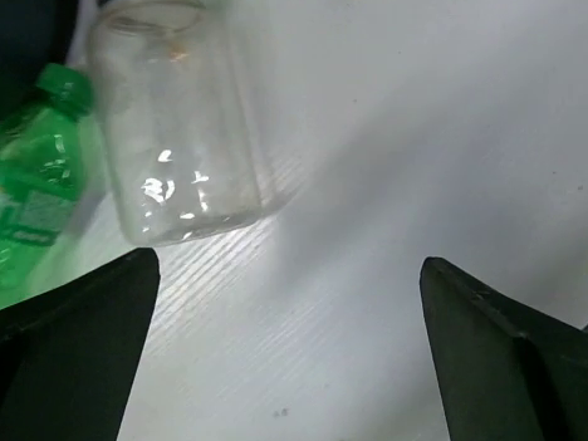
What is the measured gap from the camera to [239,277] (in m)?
0.29

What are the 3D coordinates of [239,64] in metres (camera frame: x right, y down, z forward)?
(-0.032, -0.091, 0.287)

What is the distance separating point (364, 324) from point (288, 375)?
0.181ft

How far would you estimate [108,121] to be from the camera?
296 millimetres

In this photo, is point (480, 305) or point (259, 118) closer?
point (480, 305)

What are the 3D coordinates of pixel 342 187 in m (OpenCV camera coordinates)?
(0.028, -0.019, 0.286)

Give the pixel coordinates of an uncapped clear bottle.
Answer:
(171,117)

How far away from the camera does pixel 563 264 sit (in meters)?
0.28

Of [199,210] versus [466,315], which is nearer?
[466,315]

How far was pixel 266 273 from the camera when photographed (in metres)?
0.29

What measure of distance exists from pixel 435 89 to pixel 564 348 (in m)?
0.23

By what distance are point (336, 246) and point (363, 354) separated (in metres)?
0.07

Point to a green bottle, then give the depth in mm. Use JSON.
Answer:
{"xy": [11, 205], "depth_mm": 249}

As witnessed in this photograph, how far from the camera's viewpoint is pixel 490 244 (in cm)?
28.1

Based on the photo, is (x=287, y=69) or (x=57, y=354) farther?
(x=287, y=69)

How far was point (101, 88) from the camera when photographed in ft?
0.96

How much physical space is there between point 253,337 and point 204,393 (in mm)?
47

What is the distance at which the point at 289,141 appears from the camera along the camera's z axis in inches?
11.31

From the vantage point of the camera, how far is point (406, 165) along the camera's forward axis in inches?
11.11
